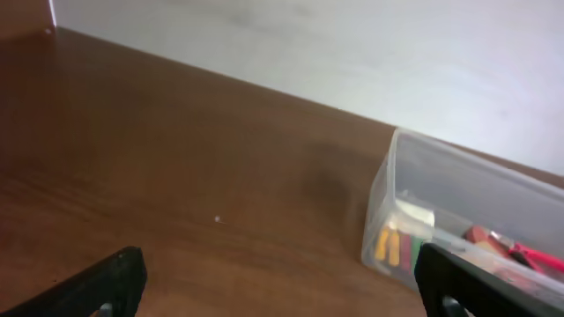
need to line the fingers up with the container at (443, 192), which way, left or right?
right

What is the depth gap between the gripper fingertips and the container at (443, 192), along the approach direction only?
28.4 cm

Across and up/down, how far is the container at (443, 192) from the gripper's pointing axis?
right by 23.6 cm, down by 15.6 cm

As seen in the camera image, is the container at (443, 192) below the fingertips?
no

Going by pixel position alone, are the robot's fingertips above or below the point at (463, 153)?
below

